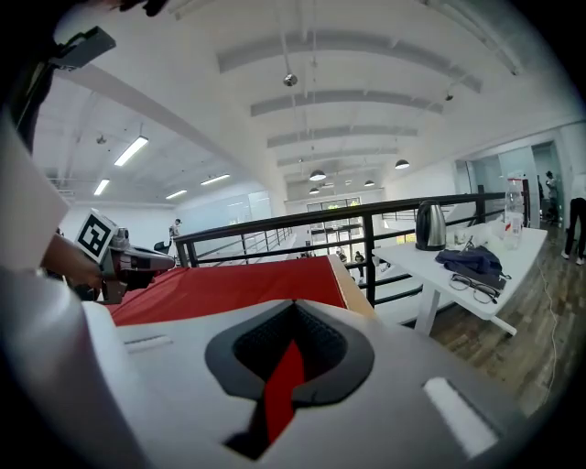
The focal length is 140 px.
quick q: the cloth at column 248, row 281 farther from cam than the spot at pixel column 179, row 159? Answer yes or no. no
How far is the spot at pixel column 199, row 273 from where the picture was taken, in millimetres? 761 millimetres
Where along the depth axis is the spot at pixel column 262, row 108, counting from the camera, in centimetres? 258.0 centimetres
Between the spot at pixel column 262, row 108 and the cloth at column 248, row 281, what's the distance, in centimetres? 377.2 centimetres
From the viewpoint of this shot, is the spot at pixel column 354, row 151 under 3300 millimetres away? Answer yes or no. no
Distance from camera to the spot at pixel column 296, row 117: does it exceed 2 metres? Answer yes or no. yes
